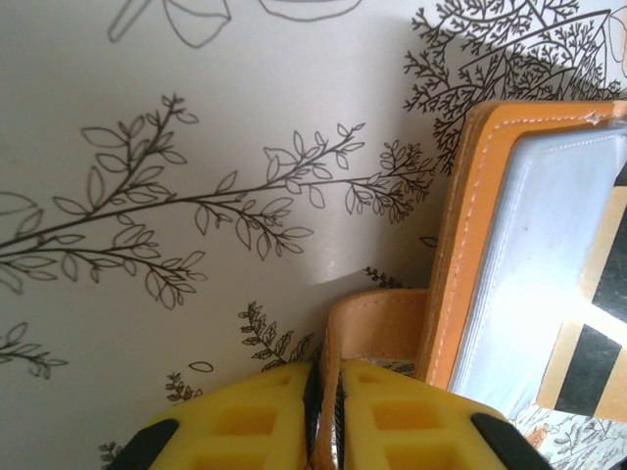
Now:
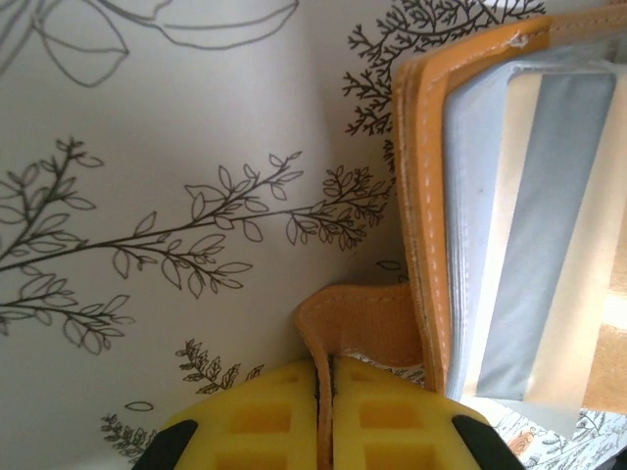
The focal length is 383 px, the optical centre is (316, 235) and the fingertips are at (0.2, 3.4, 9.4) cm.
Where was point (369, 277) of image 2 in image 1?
[411, 251]
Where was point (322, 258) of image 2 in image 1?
[374, 229]
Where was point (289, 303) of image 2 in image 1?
[341, 271]
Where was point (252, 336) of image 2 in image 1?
[306, 303]
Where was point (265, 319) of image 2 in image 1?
[319, 287]
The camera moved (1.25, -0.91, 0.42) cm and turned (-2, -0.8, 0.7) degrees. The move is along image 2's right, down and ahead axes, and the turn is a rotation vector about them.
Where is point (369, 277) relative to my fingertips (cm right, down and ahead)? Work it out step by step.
Match in image 1: (411, 251)
Lens distortion: small
With the camera's turn undone = (411, 251) rotated by (2, 0.8, -0.7) degrees = (417, 236)
Shift in x = 417 − 369 = 48 px
Pixels from centre = 417 − 316 = 101 px
Depth = (focal length × move right − pixels from centre × move ahead) ÷ shift = (383 × 1.25 − 101 × 0.42) ÷ 48 = (478.75 − 42.42) ÷ 48 = 436.33 ÷ 48 = 9.1 cm
Right of the camera = (x − centre x) × depth ÷ focal length = (369 − 316) × 9.1 ÷ 383 = 1.3 cm
Down from the camera = (y − centre y) × depth ÷ focal length = (277 − 235) × 9.1 ÷ 383 = 1.0 cm
From the fingertips = (right, down, depth) − fingertips = (1.3, 1.0, 9.1) − (0.2, 3.4, 9.4) = (1.1, -2.4, -0.3) cm
If I closed now, would that point be between the fingertips? no
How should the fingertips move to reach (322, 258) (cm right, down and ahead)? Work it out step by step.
Match in image 1: (374, 229)
Lens distortion: small
With the camera's turn undone = (374, 229) rotated by (2, 0.8, -0.7) degrees = (379, 215)
Shift in x = 379 − 322 = 57 px
Pixels from centre = 379 − 316 = 63 px
Depth = (focal length × move right − pixels from centre × move ahead) ÷ shift = (383 × 1.25 − 63 × 0.42) ÷ 57 = (478.75 − 26.46) ÷ 57 = 452.29 ÷ 57 = 7.9 cm
Right of the camera = (x − centre x) × depth ÷ focal length = (322 − 316) × 7.9 ÷ 383 = 0.1 cm
Down from the camera = (y − centre y) × depth ÷ focal length = (258 − 235) × 7.9 ÷ 383 = 0.5 cm
From the fingertips = (right, down, depth) − fingertips = (0.1, 0.5, 7.9) − (0.2, 3.4, 9.4) = (-0.1, -2.9, -1.5) cm
If I closed now, would that point be between the fingertips? no
